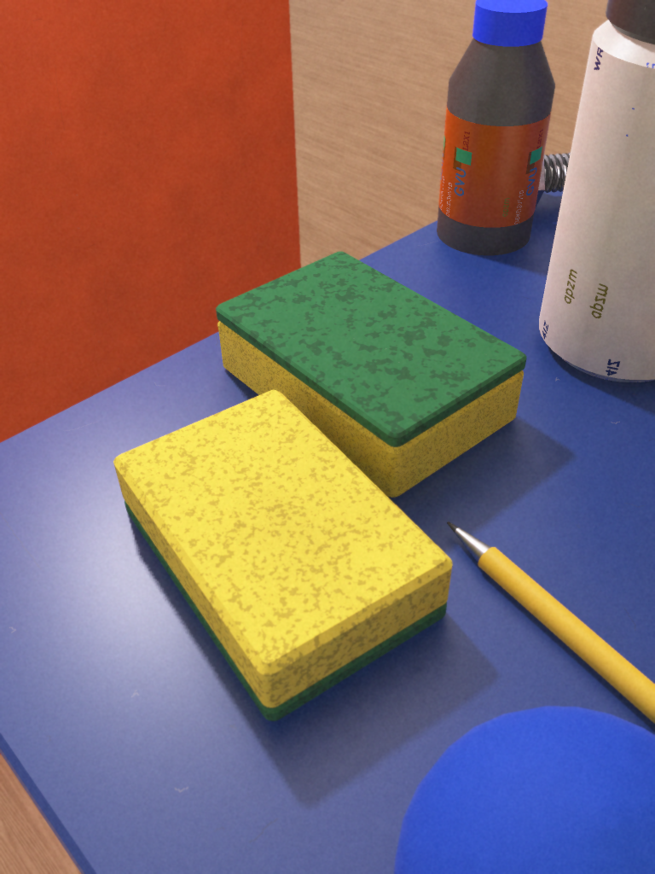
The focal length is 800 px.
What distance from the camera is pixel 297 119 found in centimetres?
240.1

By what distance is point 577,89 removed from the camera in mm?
2546

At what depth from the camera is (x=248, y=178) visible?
0.786 m

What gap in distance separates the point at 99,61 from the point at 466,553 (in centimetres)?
54.2

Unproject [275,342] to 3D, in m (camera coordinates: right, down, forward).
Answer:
(-0.019, -0.034, 0.291)

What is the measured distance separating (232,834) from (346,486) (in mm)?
99

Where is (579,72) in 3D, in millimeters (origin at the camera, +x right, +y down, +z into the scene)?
(833, -1202, 2658)

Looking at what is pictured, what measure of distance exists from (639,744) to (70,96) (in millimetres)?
629

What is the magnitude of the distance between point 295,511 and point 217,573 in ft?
0.100

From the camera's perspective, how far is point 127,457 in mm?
254

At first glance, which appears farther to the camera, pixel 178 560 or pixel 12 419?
pixel 12 419

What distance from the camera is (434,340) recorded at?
290mm

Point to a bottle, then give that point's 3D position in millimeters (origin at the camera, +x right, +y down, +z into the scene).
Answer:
(495,131), at (74, -134, 354)

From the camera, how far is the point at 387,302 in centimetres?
31.0

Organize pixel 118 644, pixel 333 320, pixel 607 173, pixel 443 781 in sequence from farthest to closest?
pixel 333 320 → pixel 607 173 → pixel 118 644 → pixel 443 781

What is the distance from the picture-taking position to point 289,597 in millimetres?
213

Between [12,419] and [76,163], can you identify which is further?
[12,419]

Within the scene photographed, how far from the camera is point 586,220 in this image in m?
0.284
